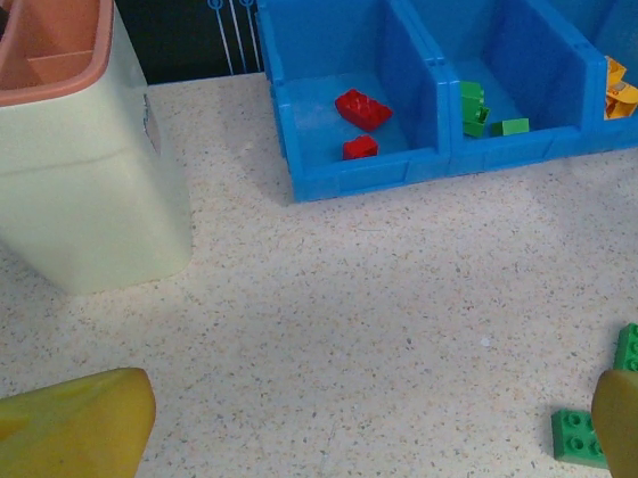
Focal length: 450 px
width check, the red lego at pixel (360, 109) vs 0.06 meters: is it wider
Nope
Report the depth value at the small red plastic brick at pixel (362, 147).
0.454 meters
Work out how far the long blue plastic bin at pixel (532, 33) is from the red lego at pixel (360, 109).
0.211 meters
